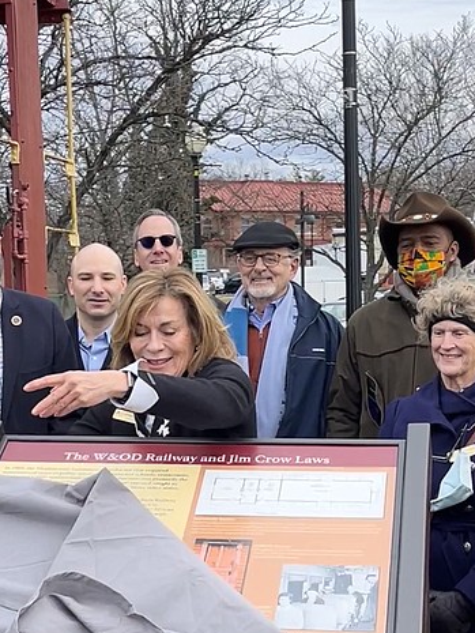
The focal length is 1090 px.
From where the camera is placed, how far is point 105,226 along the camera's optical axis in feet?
58.4

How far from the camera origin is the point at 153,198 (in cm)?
1797

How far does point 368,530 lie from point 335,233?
75.6 ft

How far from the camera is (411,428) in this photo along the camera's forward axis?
2765 mm

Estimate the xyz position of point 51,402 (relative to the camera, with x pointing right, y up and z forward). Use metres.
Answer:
(-0.47, -0.22, 2.76)

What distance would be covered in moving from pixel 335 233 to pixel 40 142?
59.8ft

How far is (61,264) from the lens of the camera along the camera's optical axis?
17.5m

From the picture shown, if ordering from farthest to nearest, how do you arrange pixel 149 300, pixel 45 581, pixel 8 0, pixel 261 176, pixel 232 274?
pixel 232 274 > pixel 261 176 > pixel 8 0 > pixel 149 300 > pixel 45 581

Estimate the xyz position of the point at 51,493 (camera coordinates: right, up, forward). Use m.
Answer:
(-0.46, -0.43, 2.64)

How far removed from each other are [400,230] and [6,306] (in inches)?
60.9

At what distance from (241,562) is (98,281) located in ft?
7.19

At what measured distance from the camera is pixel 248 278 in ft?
14.9

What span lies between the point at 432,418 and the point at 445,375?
0.15 metres

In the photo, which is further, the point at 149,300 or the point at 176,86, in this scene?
the point at 176,86

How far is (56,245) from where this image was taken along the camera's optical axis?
17.3 metres

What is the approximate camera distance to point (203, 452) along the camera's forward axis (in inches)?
114

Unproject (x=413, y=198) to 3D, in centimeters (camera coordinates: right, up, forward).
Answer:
(69, 46, 435)

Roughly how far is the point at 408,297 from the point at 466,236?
1.36 feet

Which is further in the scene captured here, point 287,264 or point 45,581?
point 287,264

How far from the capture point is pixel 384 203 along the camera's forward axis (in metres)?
22.3

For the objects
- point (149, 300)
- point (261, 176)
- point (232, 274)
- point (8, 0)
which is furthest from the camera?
point (232, 274)

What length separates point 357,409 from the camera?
4.20m

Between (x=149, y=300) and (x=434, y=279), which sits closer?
(x=149, y=300)
